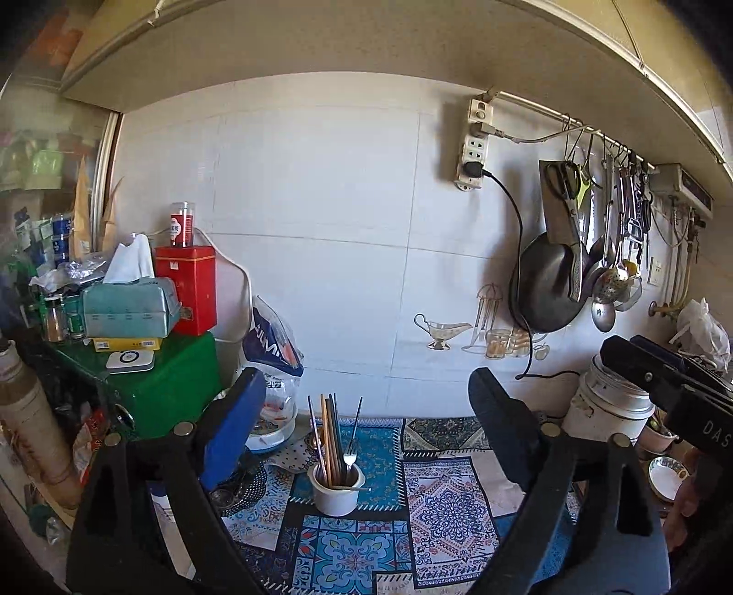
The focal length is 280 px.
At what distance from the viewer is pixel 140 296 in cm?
38.9

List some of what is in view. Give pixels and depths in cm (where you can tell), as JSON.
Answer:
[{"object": "white ceramic cup", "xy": [336, 494], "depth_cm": 37.5}, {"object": "red tin", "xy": [190, 289], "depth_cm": 50.3}, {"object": "patterned mat", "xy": [440, 513], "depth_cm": 41.5}, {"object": "black pan", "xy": [548, 289], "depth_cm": 48.8}, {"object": "fork", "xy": [351, 453]}, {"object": "green box", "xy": [174, 385], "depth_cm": 41.1}]

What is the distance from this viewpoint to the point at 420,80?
468 mm

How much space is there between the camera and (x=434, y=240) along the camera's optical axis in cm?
55.3

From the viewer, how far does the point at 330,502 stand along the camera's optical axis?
0.38m

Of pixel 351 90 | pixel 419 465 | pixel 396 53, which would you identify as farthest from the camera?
pixel 419 465

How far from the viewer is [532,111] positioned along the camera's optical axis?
46.1 centimetres

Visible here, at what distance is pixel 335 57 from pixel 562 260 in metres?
0.61

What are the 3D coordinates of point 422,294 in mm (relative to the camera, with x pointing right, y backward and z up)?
(114, -581, 1)

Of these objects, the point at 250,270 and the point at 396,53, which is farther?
the point at 250,270

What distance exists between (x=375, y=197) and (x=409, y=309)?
241 mm

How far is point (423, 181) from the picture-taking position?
52.6 cm

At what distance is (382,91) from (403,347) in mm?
559

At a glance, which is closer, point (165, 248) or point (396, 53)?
point (396, 53)

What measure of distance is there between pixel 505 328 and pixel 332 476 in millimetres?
483

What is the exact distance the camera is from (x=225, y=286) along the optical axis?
587mm

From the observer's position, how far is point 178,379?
42.5 cm

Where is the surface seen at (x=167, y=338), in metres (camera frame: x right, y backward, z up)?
(-0.424, -0.484, -0.092)
